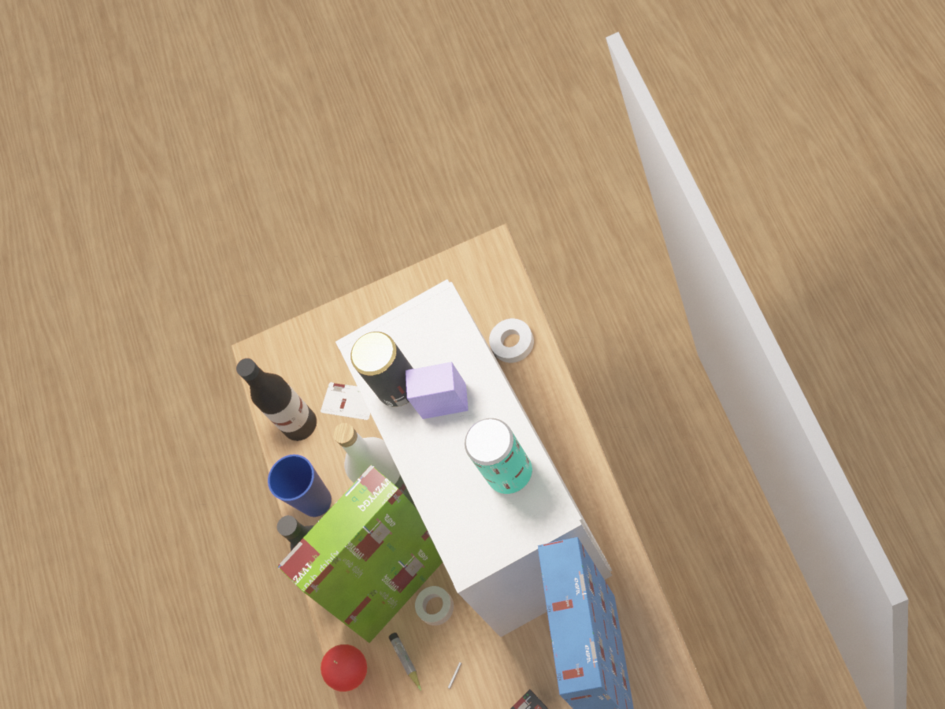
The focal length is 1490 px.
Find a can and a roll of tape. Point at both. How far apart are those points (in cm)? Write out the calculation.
Can: pixel (498, 455), depth ≈ 193.1 cm
Roll of tape: pixel (426, 598), depth ≈ 225.1 cm
Difference in the image plane ≈ 25.8 cm
Depth difference = 225.1 - 193.1 = 32.0 cm
Distance = √(difference in the image plane² + depth difference²) = √(25.8² + 32.0²) = 41.1 cm
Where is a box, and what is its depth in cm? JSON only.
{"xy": [436, 390], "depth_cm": 204.5}
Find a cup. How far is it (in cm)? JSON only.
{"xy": [296, 482], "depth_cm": 235.8}
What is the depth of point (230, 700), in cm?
314.3
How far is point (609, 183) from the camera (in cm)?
343.1
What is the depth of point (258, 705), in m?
3.123
